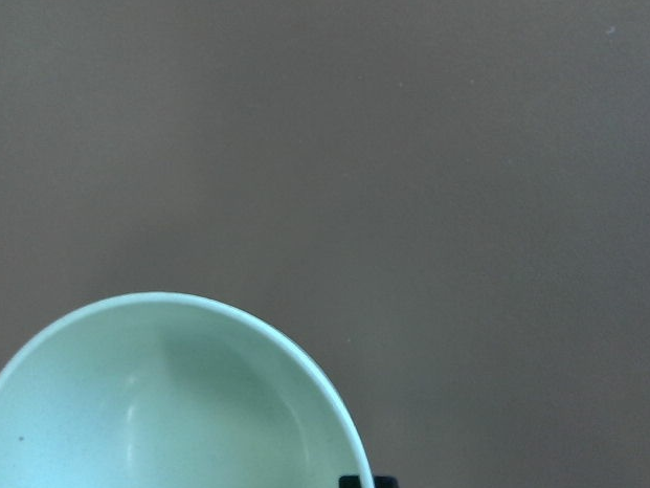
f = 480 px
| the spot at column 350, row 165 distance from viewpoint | 0.205 m |
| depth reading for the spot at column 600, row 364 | 0.173 m |
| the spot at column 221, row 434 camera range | 0.181 m |
